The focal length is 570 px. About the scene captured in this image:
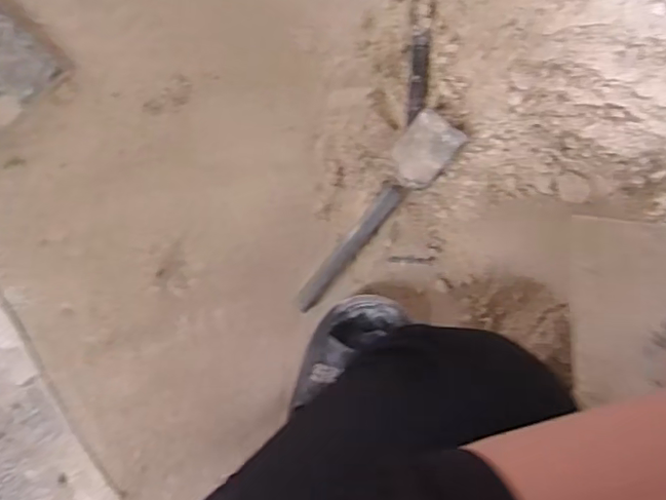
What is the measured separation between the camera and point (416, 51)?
65.1cm

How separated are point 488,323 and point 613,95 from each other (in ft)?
0.968

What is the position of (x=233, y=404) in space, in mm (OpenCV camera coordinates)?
(-106, 168, 665)

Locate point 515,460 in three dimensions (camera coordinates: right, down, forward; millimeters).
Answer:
(70, 79, 218)

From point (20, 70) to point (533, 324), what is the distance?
2.175 ft

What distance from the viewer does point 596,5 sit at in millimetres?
545

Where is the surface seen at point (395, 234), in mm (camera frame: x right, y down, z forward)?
(75, -20, 653)

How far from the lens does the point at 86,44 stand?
698mm

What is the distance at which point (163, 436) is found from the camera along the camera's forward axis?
67.0cm

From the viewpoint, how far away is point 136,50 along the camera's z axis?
699mm

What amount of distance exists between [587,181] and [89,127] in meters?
0.588

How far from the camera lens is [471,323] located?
2.165 feet

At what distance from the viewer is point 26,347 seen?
0.687 metres

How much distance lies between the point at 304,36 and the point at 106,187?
0.297 meters

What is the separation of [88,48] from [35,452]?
46.4cm

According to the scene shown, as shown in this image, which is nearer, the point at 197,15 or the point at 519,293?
the point at 519,293

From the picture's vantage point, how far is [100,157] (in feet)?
2.281

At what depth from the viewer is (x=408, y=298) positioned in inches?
26.40

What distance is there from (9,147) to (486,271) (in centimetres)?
57.4
